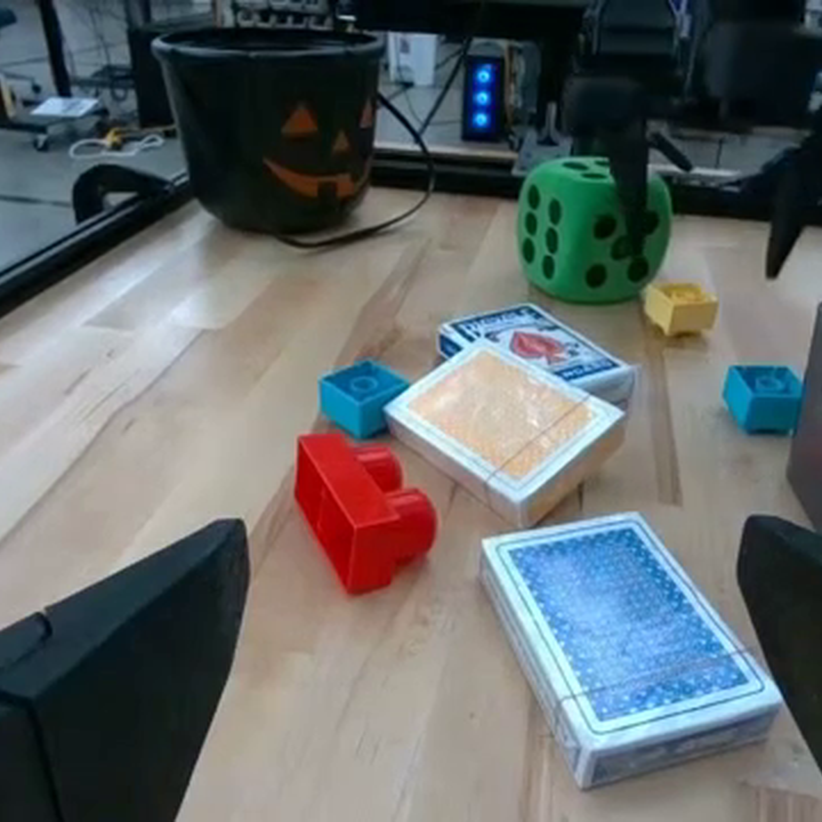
Question: If crop_x is updated from the red block near (364, 503)'s center x to the cards near (631, 640)'s center x, does the crop move toward the left or right? Return JSON.
Answer: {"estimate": "right"}

Question: If the red block near (364, 503) were pushed directly away from the cards near (631, 640), would it move to the right or left in the image? Return JSON.
Answer: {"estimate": "left"}

